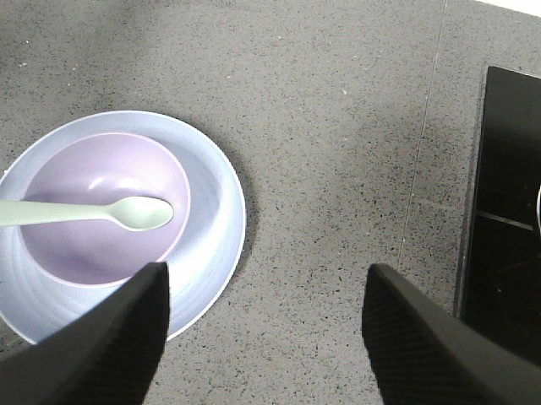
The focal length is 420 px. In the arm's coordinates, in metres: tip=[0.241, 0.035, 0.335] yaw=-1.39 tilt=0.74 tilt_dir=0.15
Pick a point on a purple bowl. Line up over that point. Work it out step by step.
Purple bowl: pixel (104, 168)
Spot straight below the gripper: (251, 331)
Gap right in the picture ≈ -0.144 m
Gap up in the picture ≈ 0.144 m
Picture right, in the arm's axes = (cos(yaw), sin(yaw)) = (cos(-1.39), sin(-1.39)) = (0.180, -0.984)
Picture up, in the arm's axes = (-sin(yaw), cos(yaw)) = (0.984, 0.180)
Move = gap right · picture right + gap up · picture up = -0.144 · (0.180, -0.984) + 0.144 · (0.984, 0.180) = (0.116, 0.168) m
Goal = tip + move = (0.241, 0.035) + (0.116, 0.168) = (0.357, 0.203) m
Distance to move = √(0.116² + 0.168²) = 0.204 m
Lined up before moving (within 0.02 m)? 0.204 ≥ 0.02, so no
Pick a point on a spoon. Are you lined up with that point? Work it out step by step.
Spoon: pixel (132, 213)
Spot straight below the gripper: (251, 331)
Gap right in the picture ≈ -0.113 m
Gap up in the picture ≈ 0.101 m
Picture right, in the arm's axes = (cos(yaw), sin(yaw)) = (cos(-1.39), sin(-1.39)) = (0.180, -0.984)
Picture up, in the arm's axes = (-sin(yaw), cos(yaw)) = (0.984, 0.180)
Move = gap right · picture right + gap up · picture up = -0.113 · (0.180, -0.984) + 0.101 · (0.984, 0.180) = (0.079, 0.129) m
Goal = tip + move = (0.241, 0.035) + (0.079, 0.129) = (0.320, 0.164) m
Distance to move = √(0.079² + 0.129²) = 0.151 m
Lined up (within 0.02 m)? 0.151 ≥ 0.02, so no
